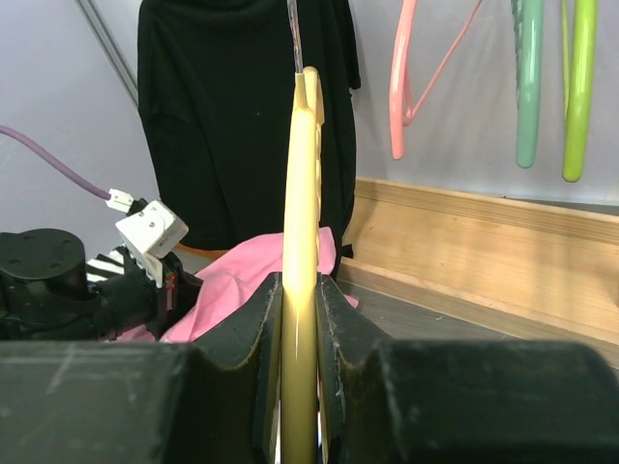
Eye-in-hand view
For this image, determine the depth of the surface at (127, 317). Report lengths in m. 0.365 metres
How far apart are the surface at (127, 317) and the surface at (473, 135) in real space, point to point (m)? 0.662 metres
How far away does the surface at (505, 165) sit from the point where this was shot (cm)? 73.2 centimetres
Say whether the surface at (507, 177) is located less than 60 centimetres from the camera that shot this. no
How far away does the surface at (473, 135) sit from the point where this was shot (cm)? 71.7 centimetres
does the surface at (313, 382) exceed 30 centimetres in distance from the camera no
